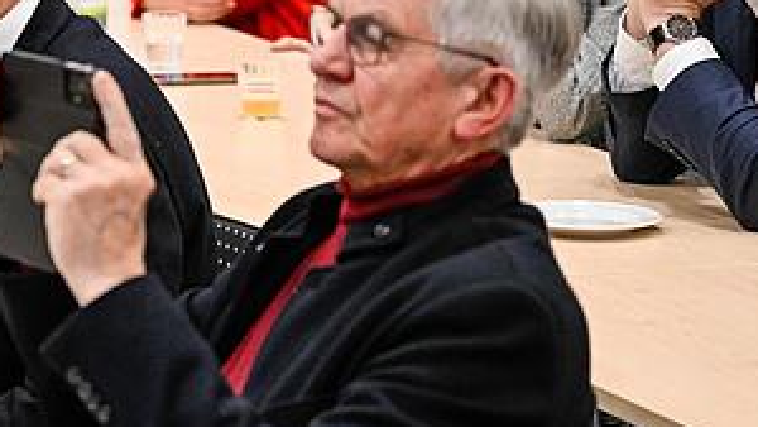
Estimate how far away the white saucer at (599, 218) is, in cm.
386.7
